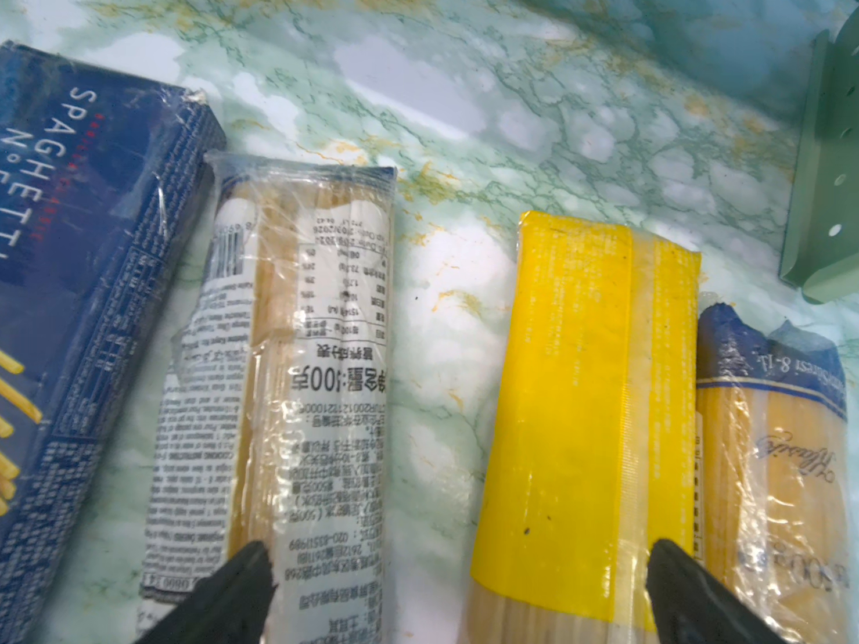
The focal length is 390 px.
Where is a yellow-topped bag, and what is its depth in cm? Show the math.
Location: (592, 460)
Edge pixels: (491, 453), (694, 483)
Span in pixels = √((694 - 491)² + (483 - 453)²) = 205 px
True span ≈ 7.3 cm
Distance = focal length × true span / span in pixels = 390 × 7.3 / 205 = 13.9 cm
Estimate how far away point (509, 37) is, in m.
0.219
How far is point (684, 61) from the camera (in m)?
0.231
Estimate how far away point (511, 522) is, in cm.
13.3
